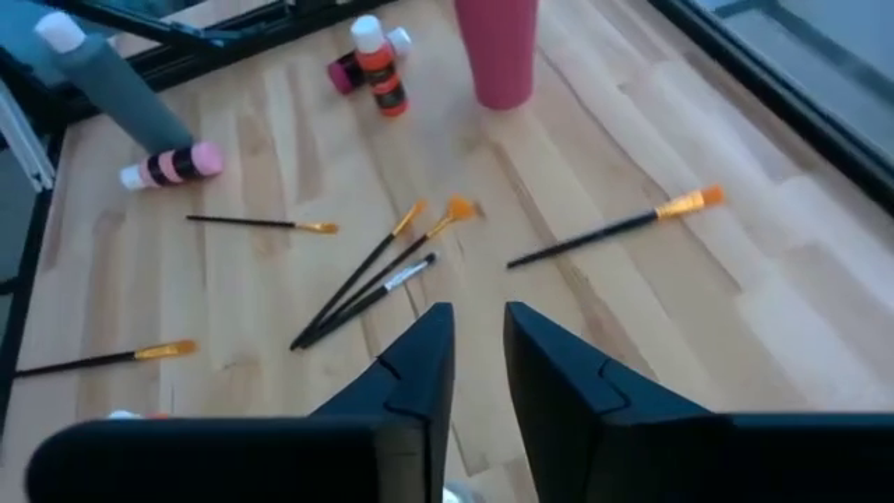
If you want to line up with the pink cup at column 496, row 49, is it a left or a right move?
Relative to the gripper, the pink cup at column 496, row 49 is on the right.
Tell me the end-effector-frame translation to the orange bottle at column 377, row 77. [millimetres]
The end effector reaches the orange bottle at column 377, row 77 with its fingertips after moving 77 millimeters left, 56 millimeters up and 381 millimeters forward.
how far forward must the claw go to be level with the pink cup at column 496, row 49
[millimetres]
Along the gripper's pointing direction, the pink cup at column 496, row 49 lies ahead of the fingertips by 346 millimeters.
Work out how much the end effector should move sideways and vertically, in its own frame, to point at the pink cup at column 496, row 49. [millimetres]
The sideways and vertical offset from the gripper's axis to the pink cup at column 496, row 49 is 35 millimeters right and 79 millimeters up.
